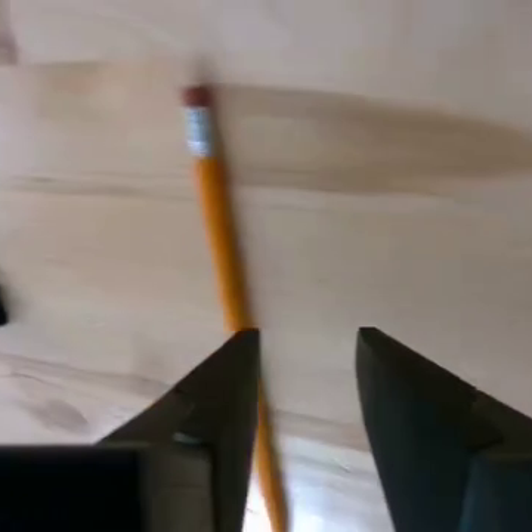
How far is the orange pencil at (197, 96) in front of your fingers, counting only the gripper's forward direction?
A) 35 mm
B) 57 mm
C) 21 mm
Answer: B) 57 mm
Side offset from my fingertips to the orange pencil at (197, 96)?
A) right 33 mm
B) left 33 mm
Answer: B) left 33 mm
